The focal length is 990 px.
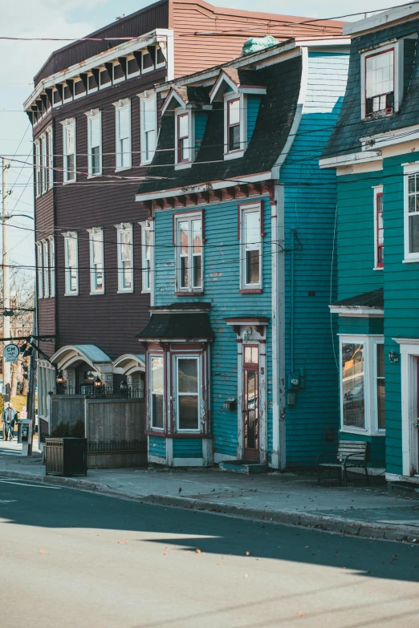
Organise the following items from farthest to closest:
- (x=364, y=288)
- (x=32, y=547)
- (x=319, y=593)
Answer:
(x=364, y=288) → (x=32, y=547) → (x=319, y=593)

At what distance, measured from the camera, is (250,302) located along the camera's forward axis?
2395 cm

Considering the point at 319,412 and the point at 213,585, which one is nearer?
the point at 213,585

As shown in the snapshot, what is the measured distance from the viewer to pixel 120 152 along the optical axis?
1233 inches

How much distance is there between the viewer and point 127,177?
1180 inches

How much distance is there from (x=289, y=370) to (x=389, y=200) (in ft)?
18.9

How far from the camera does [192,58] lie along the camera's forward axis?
2909cm

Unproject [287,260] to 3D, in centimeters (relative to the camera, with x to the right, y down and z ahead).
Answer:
(182, -125, 2311)

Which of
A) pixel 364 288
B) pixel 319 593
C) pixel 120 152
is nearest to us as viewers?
pixel 319 593

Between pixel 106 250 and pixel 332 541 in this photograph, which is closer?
pixel 332 541

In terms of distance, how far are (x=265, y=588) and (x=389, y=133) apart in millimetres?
10381

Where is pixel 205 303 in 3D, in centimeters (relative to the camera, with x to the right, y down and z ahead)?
(-11, -27, 2559)

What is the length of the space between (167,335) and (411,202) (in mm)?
8983

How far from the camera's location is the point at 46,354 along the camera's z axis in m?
37.1

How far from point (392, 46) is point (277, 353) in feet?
24.3

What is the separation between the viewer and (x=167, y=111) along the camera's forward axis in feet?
89.2

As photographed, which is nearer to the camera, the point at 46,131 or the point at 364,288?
the point at 364,288

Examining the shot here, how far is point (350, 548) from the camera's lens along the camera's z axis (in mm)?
13156

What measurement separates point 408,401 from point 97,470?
1092cm

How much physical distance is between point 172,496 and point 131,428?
30.5 feet

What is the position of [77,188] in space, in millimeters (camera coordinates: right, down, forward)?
(-4551, -4316, 34156)

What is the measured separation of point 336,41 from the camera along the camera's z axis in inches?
906

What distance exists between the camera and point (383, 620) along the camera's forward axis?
916 cm
